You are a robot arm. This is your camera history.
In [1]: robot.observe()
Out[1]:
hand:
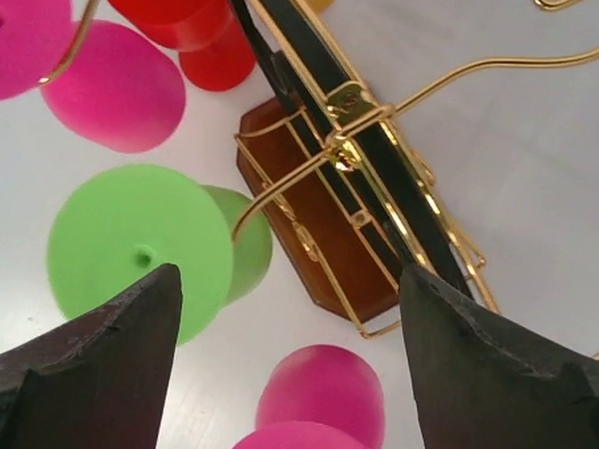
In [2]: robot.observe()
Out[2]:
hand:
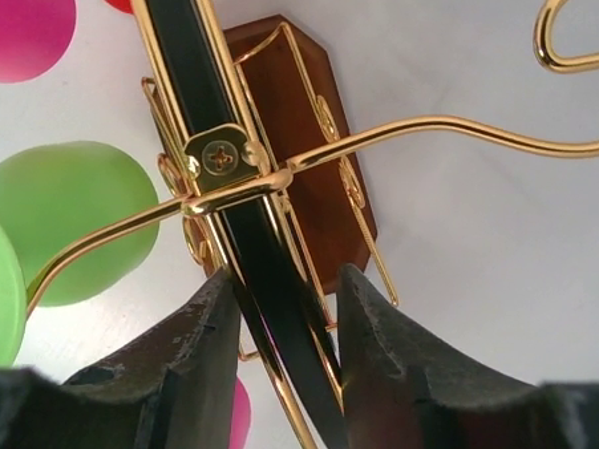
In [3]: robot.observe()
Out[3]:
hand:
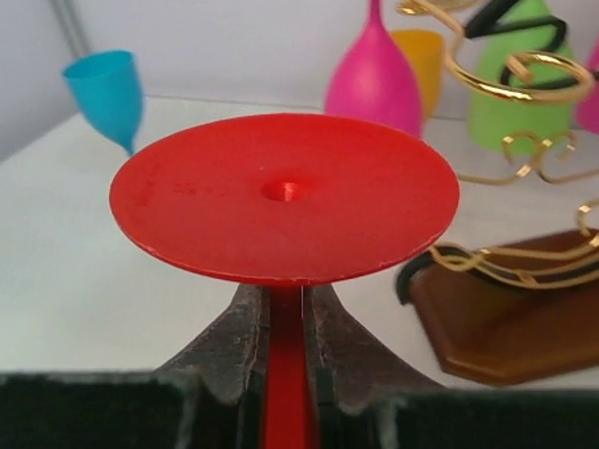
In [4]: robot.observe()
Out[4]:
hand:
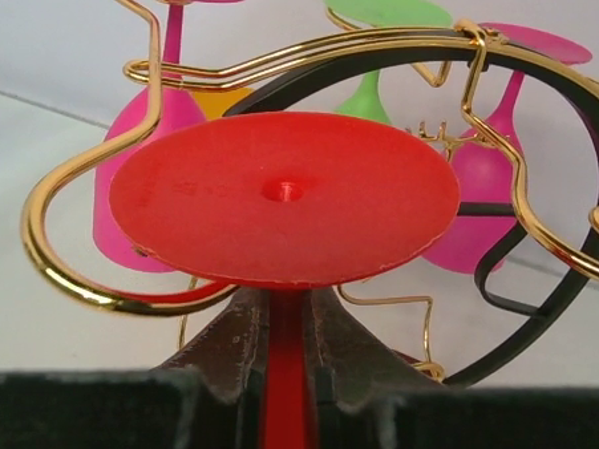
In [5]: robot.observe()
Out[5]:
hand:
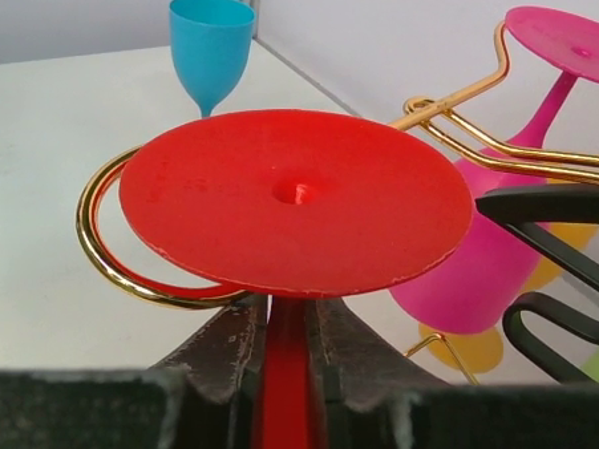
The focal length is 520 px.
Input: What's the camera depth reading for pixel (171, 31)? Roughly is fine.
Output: 50 centimeters
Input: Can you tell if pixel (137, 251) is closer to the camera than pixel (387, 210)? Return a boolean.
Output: False
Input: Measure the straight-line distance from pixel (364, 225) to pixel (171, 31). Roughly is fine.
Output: 45 centimeters
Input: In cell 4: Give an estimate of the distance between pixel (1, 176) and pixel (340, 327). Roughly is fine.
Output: 60 centimeters
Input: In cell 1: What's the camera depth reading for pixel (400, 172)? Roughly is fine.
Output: 19 centimeters
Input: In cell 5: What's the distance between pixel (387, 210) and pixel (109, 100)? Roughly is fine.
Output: 63 centimeters
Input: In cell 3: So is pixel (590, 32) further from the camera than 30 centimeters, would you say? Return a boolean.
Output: True
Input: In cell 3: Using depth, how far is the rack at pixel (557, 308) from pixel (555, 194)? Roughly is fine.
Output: 18 centimeters
